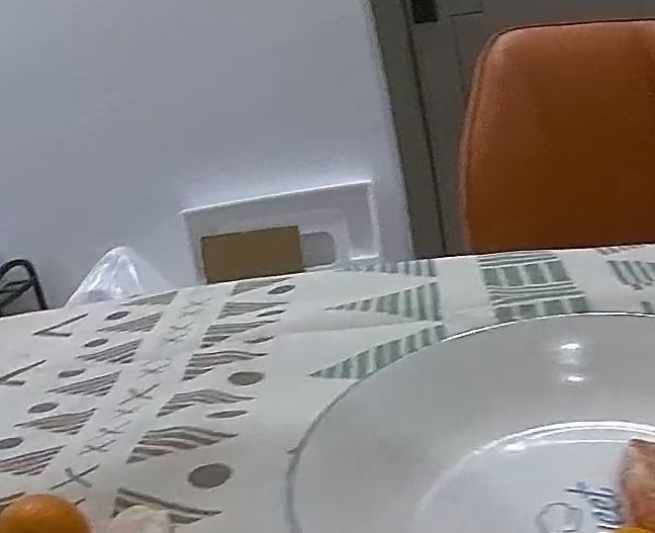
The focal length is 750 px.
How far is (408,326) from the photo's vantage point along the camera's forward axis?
423 mm

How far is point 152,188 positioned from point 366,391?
162.0 centimetres

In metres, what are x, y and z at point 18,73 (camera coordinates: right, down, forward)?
(-0.766, -0.521, 1.781)

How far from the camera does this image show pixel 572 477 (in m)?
0.26

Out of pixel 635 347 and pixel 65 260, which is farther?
pixel 65 260

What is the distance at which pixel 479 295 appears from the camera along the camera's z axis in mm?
447

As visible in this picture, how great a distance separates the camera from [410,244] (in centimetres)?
176.6

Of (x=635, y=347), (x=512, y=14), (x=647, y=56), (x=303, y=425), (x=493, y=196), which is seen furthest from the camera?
(x=512, y=14)

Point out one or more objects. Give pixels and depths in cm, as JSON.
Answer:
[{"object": "orange", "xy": [38, 532], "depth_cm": 24.1}]

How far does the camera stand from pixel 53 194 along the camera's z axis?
73.77 inches

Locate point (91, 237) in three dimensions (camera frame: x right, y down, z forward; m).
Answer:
(-0.606, -0.087, 1.894)

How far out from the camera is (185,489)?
303mm

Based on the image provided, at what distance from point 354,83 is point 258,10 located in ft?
0.90

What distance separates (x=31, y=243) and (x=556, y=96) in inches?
62.16

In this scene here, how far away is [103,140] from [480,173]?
1.34 m

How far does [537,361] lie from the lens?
0.31 m

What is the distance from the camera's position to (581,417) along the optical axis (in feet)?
0.96
